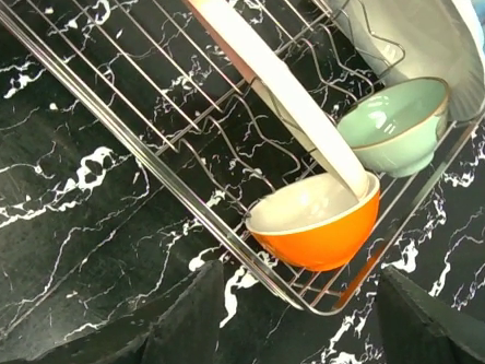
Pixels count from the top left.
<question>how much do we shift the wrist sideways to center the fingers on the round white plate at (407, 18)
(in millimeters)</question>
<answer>100 to the right</answer>
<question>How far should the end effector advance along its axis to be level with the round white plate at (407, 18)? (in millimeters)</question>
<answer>312</answer>
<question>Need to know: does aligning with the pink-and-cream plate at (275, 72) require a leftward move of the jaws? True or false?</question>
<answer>True</answer>
